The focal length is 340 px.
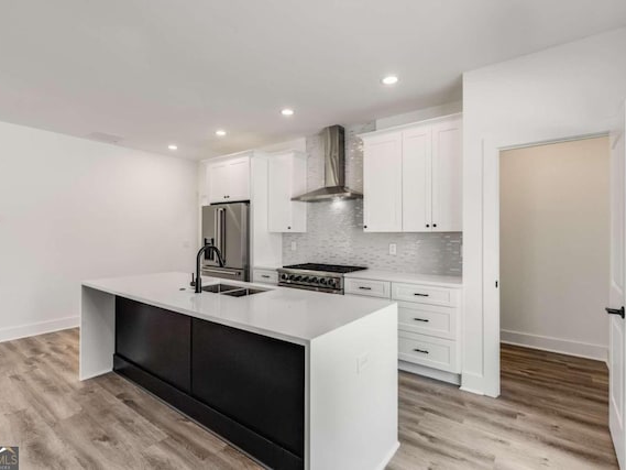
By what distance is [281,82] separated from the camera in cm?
297

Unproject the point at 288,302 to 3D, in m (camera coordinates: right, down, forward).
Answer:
(-0.16, 0.44, 2.18)

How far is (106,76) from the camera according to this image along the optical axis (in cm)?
277

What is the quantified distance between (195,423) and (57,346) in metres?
2.64

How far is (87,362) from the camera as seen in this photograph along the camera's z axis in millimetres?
2933

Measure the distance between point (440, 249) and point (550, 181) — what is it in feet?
4.81

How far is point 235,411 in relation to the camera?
2.04 meters

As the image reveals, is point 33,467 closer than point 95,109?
Yes

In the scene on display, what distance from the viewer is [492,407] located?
2558 millimetres

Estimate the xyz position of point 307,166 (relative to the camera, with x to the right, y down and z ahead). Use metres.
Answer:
(-0.08, -0.96, 4.73)

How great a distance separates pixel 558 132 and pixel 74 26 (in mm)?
3406

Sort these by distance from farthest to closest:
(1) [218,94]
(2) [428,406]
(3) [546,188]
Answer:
(3) [546,188]
(1) [218,94]
(2) [428,406]

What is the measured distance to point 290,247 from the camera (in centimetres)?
497

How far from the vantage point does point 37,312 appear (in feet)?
13.9

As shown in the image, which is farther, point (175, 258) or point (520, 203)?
point (175, 258)

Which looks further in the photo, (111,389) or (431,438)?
(111,389)

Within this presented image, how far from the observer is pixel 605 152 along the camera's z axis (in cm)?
355

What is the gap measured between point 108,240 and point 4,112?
2.01 meters

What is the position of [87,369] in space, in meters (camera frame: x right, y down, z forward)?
(-2.03, 1.21, 2.93)

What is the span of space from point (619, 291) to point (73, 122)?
5.32 metres

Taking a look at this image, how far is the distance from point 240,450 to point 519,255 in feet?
11.8

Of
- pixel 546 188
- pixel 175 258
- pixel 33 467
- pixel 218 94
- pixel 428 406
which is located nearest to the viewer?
pixel 33 467

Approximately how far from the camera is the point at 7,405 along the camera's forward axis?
96.3 inches
